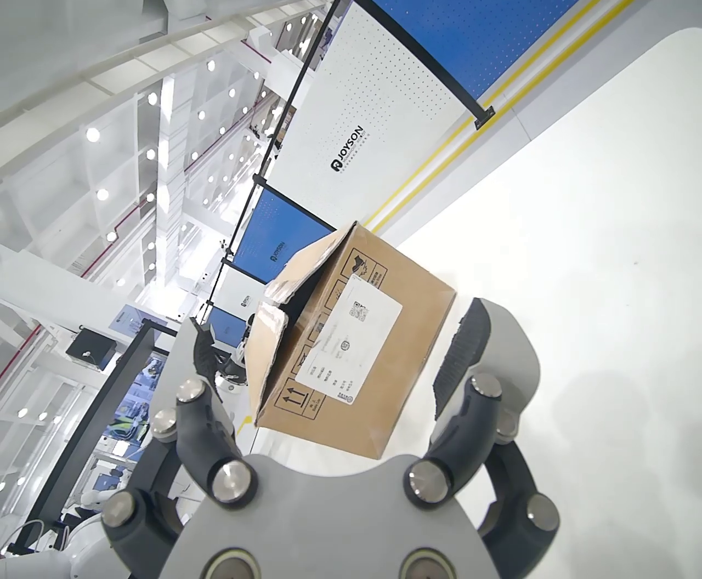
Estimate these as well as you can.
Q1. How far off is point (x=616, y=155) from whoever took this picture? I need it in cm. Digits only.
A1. 23.1

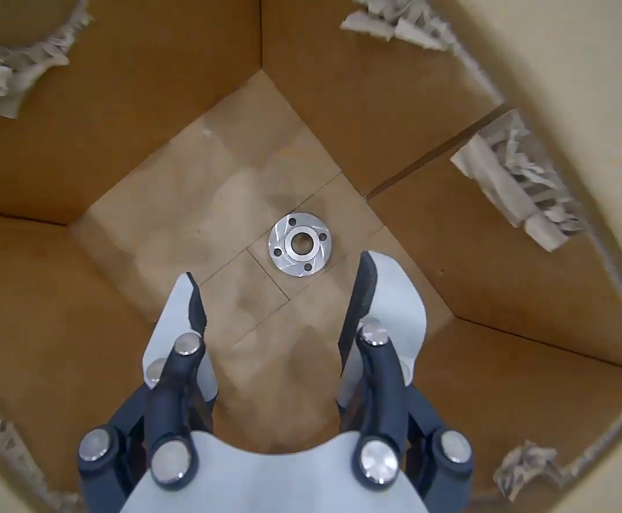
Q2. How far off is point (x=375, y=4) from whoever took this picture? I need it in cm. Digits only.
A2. 11.8

